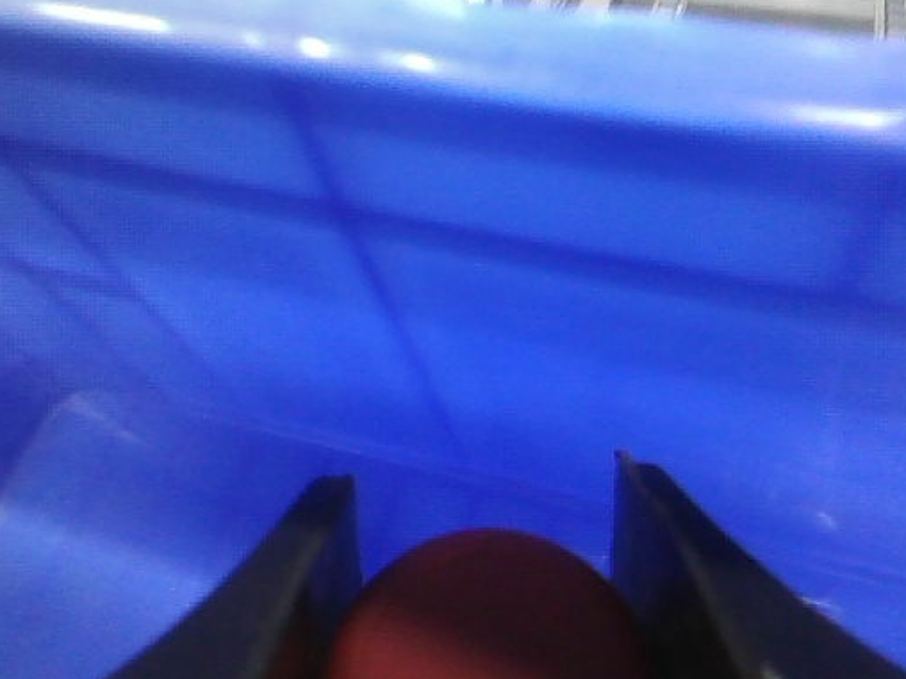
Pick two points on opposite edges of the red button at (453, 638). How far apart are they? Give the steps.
Actual span ~ 3.1 cm
Edges: (337, 638), (641, 638)
Apparent span = 641 - 337 = 304 px
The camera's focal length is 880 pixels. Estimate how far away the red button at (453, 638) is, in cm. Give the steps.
Distance from the camera = focal length * actual span / apparent span = 880 * 3.1 / 304 = 9.0 cm
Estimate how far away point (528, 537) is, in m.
0.10
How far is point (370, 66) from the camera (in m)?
0.11
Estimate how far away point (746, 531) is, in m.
0.21
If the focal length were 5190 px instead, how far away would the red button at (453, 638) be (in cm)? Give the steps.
Distance from the camera = focal length * actual span / apparent span = 5190 * 3.1 / 304 = 52.9 cm
